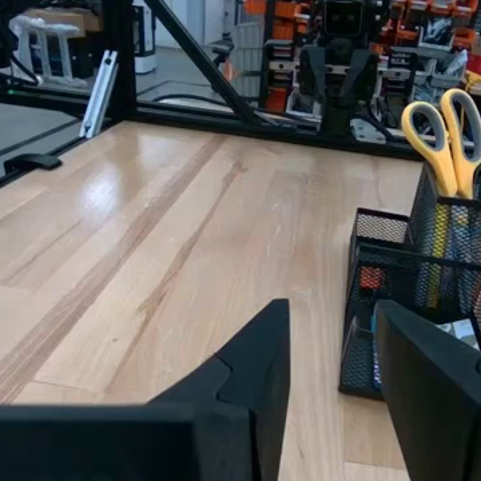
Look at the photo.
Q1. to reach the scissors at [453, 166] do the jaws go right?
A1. Yep

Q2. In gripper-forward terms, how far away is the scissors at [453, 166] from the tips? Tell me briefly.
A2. It's 22.3 cm.

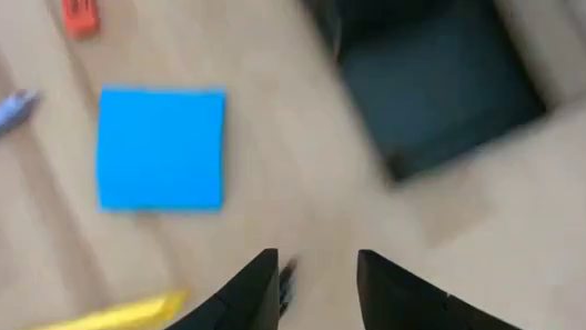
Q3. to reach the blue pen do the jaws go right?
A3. Nope

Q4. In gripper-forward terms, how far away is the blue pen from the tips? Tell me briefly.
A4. It's 13.6 cm.

